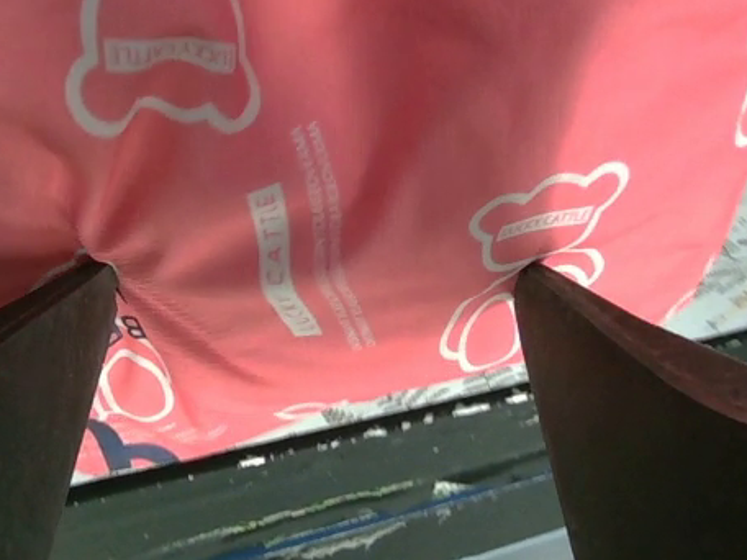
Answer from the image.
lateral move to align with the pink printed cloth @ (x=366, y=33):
9 millimetres to the right
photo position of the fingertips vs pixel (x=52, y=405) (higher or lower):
higher
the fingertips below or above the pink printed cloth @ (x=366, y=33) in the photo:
below
